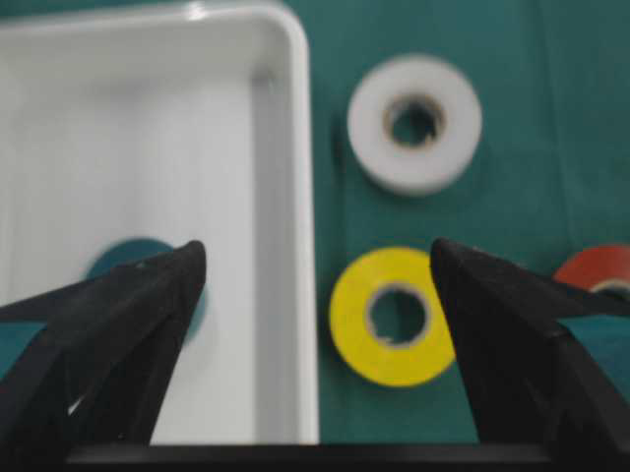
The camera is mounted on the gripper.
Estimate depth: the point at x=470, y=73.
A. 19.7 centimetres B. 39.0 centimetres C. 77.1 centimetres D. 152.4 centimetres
B

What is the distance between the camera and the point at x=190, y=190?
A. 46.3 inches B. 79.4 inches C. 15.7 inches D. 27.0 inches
C

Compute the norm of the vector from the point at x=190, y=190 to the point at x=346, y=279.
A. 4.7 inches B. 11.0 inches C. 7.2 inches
A

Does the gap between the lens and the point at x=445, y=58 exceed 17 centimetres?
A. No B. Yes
B

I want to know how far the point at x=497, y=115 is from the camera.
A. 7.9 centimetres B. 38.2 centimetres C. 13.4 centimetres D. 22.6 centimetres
B

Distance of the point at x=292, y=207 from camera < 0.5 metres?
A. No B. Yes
B

